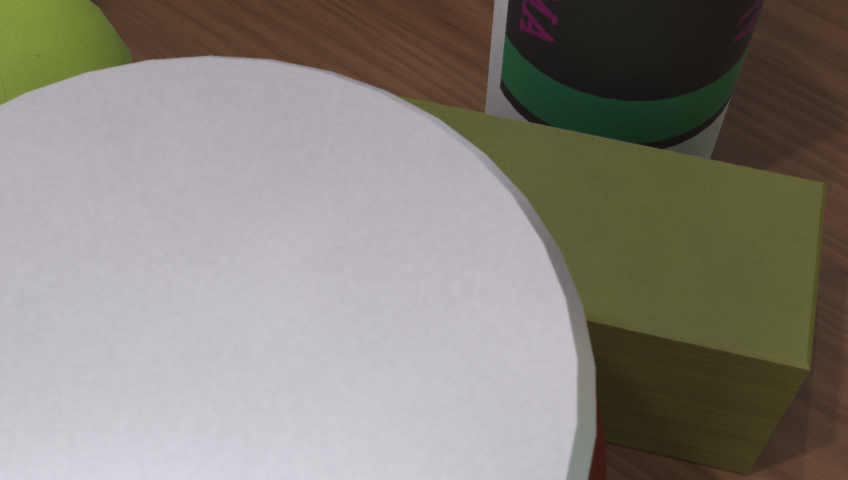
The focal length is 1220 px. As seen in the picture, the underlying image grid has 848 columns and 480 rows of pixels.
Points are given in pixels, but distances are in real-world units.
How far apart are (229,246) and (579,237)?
0.106 metres

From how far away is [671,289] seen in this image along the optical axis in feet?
0.694

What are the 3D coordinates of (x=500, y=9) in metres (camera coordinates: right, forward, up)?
(0.015, 0.244, 0.046)

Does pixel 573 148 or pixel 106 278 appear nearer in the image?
pixel 106 278

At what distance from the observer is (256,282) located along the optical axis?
12.0cm

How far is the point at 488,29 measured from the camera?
0.308 metres

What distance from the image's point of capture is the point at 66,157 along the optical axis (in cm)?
12.9

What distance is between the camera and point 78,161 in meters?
0.128

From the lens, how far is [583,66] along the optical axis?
0.231 meters

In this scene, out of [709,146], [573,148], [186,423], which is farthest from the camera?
[709,146]

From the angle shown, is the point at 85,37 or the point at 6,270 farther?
the point at 85,37

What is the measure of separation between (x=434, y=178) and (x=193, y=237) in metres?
0.026

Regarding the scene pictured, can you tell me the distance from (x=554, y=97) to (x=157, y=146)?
0.414ft

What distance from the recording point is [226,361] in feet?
0.380

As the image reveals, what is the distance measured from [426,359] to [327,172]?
24mm

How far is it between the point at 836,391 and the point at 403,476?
0.169 metres

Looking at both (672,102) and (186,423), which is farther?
(672,102)

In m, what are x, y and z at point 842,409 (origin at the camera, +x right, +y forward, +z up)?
(0.086, 0.252, -0.035)

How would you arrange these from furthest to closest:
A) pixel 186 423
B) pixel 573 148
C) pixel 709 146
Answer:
1. pixel 709 146
2. pixel 573 148
3. pixel 186 423

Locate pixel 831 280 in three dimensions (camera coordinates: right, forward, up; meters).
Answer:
(0.090, 0.269, -0.009)

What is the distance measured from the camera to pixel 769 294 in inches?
8.32

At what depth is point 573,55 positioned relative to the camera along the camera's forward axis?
23.0 centimetres

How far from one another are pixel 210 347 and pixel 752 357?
4.63 inches
